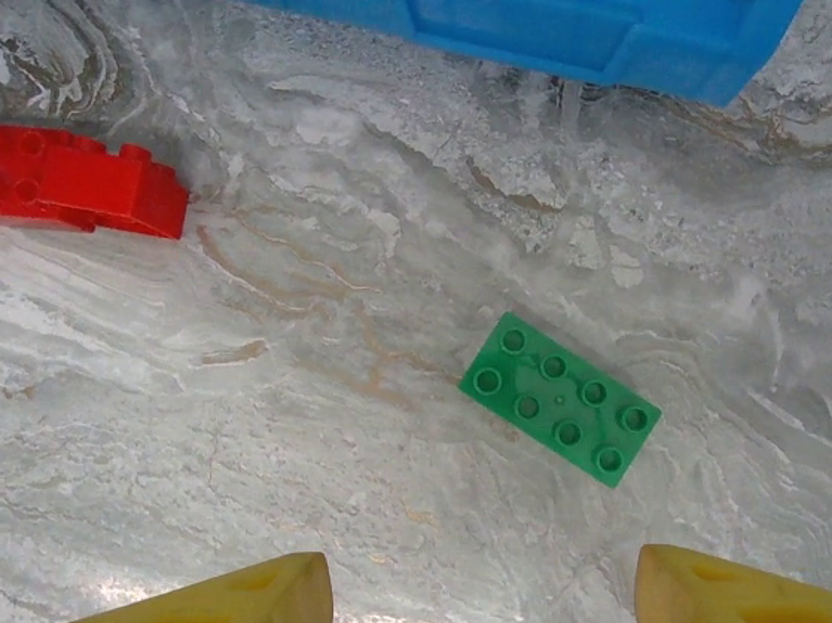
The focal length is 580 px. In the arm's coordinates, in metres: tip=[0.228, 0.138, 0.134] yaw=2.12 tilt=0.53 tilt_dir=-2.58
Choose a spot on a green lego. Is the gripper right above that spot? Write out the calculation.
Green lego: at (584, 415)
Going straight down, the gripper lands at: (485, 482)
Offset right in the image ~ 0.034 m
Offset up in the image ~ 0.025 m
Image right, in the arm's axes = (cos(yaw), sin(yaw)) = (cos(2.12), sin(2.12)) = (-0.522, 0.853)
Image up, in the arm's axes = (-sin(yaw), cos(yaw)) = (-0.853, -0.522)
Move = offset right * image right + offset up * image up = 0.034 * (-0.522, 0.853) + 0.025 * (-0.853, -0.522) = (-0.039, 0.016) m
Target = tip + move = (0.228, 0.138) + (-0.039, 0.016) = (0.189, 0.154) m
Distance to move = sqrt((-0.039)**2 + 0.016**2) = 0.042 m
Lined up (within 0.02 m)? 0.042 >= 0.02, so no
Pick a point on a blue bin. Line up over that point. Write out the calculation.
Blue bin: at (700, 51)
Going straight down, the gripper lands at: (485, 482)
Offset right in the image ~ 0.066 m
Offset up in the image ~ 0.132 m
Image right, in the arm's axes = (cos(yaw), sin(yaw)) = (cos(2.12), sin(2.12)) = (-0.522, 0.853)
Image up, in the arm's axes = (-sin(yaw), cos(yaw)) = (-0.853, -0.522)
Move = offset right * image right + offset up * image up = 0.066 * (-0.522, 0.853) + 0.132 * (-0.853, -0.522) = (-0.147, -0.013) m
Target = tip + move = (0.228, 0.138) + (-0.147, -0.013) = (0.081, 0.125) m
Distance to move = sqrt((-0.147)**2 + (-0.013)**2) = 0.148 m
Lined up already (within 0.02 m)? 0.148 >= 0.02, so no
